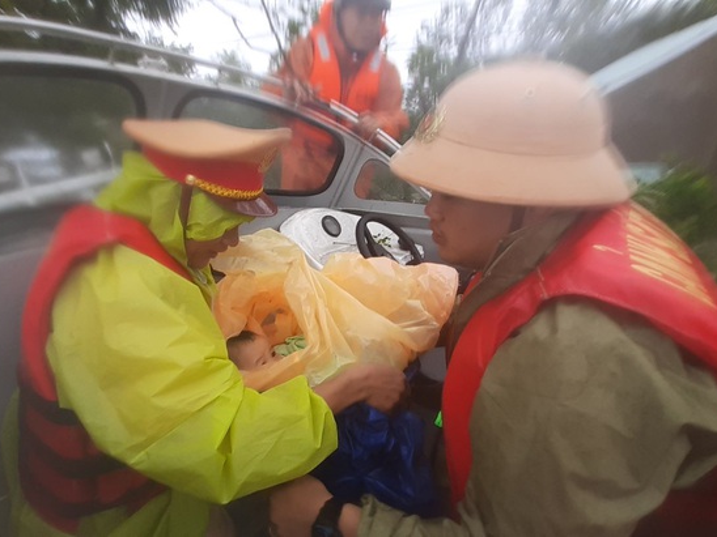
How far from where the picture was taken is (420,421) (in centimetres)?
122

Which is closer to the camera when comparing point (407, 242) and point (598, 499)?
point (598, 499)

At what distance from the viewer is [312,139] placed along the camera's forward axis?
1.29m

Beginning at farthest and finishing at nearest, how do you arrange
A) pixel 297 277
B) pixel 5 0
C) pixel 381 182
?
1. pixel 381 182
2. pixel 297 277
3. pixel 5 0

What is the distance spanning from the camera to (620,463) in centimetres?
82

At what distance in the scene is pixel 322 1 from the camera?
100 cm

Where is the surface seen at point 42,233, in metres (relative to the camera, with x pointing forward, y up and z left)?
(0.81, 0.05, 0.42)

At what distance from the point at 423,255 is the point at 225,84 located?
1.26 m

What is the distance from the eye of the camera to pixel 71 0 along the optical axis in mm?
785

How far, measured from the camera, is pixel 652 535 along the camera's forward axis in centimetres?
102

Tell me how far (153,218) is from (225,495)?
42 cm

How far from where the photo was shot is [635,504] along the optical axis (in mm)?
835

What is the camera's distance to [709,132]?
1.01 m

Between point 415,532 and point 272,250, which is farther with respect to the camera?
point 272,250

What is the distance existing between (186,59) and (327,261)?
78cm

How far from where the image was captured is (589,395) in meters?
0.82

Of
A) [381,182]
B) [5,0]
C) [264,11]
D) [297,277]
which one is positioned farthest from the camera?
[381,182]

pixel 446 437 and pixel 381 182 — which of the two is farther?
pixel 381 182

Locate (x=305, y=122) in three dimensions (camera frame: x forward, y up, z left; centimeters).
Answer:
(119, 28, 10)

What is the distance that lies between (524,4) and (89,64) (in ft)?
2.15

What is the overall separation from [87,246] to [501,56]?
674mm

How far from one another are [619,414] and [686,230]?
42 cm

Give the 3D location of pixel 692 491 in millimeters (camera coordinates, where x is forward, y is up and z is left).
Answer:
(1045, -354, -527)
